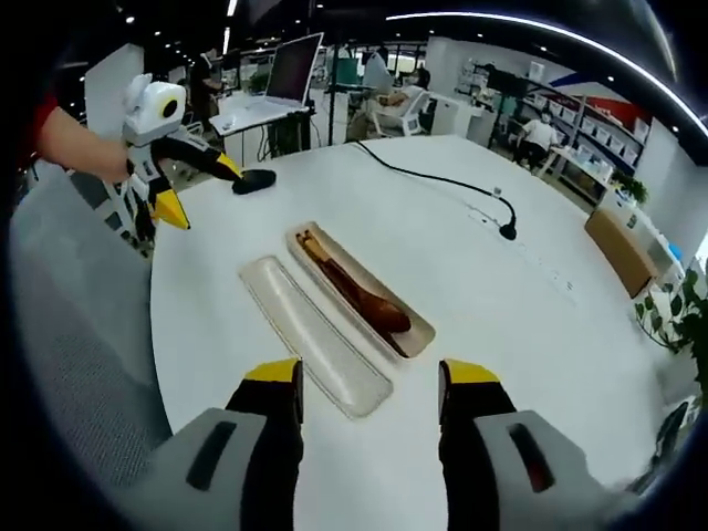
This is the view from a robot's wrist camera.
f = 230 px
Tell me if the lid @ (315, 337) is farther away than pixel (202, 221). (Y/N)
N
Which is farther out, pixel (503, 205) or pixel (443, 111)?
Pixel (443, 111)
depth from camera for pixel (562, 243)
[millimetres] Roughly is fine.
Roughly 408 mm
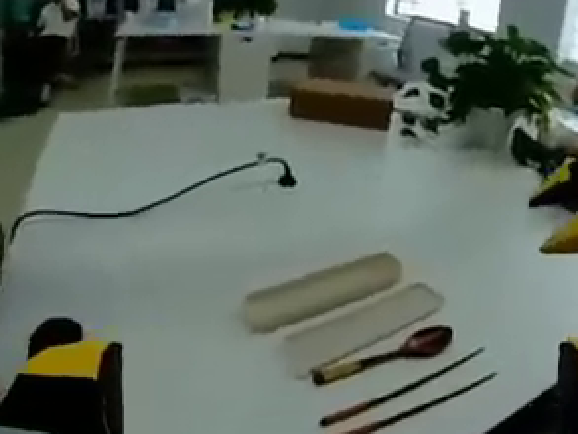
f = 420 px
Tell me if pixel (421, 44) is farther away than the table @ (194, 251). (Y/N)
Y
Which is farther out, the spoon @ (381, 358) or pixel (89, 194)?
Pixel (89, 194)
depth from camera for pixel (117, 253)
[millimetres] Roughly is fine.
Roughly 617 mm
